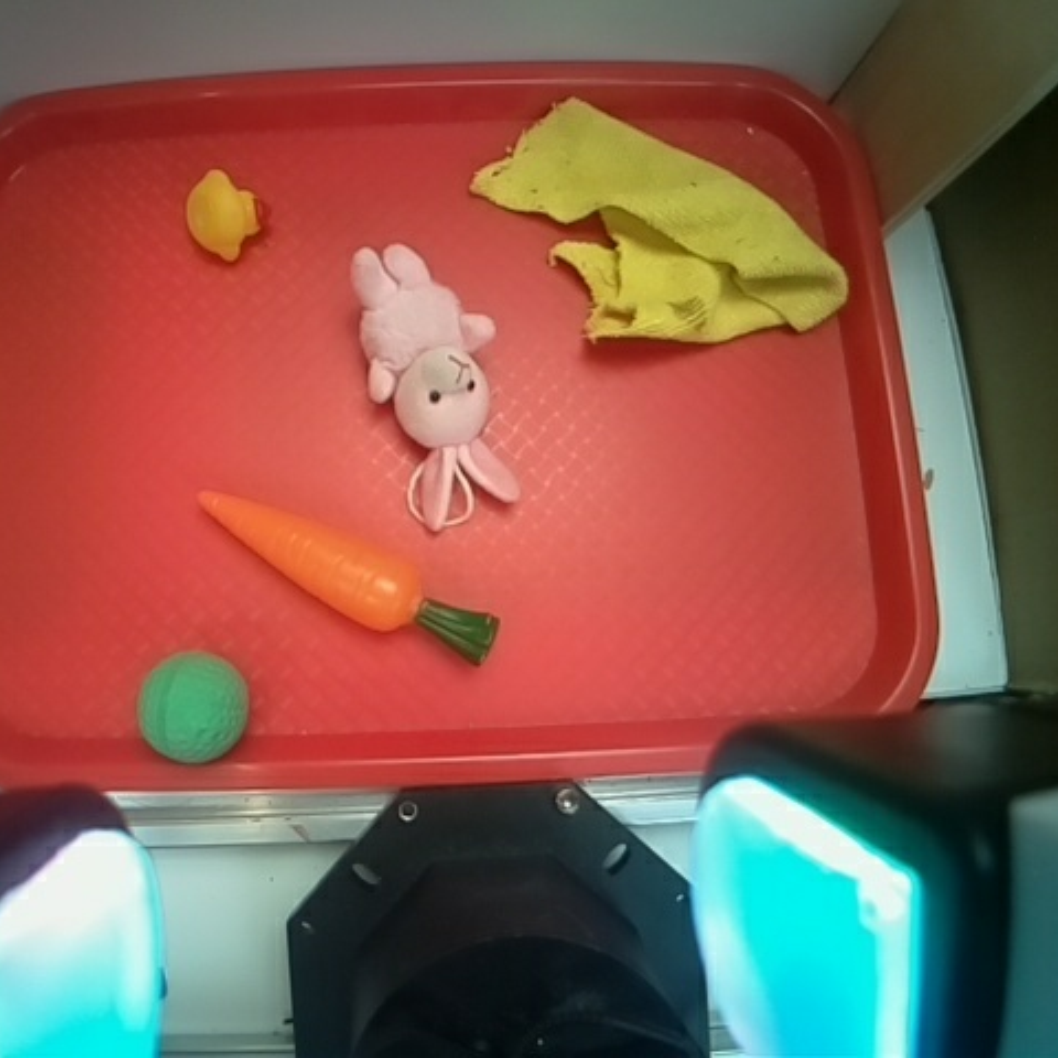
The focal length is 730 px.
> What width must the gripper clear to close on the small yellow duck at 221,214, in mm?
approx. 30 millimeters
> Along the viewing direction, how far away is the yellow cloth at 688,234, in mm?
approx. 290 millimeters
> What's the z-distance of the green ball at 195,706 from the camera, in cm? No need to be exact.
approx. 26 centimeters
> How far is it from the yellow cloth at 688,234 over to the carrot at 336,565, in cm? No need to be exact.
approx. 19 centimeters
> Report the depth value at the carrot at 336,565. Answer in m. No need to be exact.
approx. 0.27 meters
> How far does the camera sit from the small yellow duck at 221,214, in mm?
approx. 287 millimeters
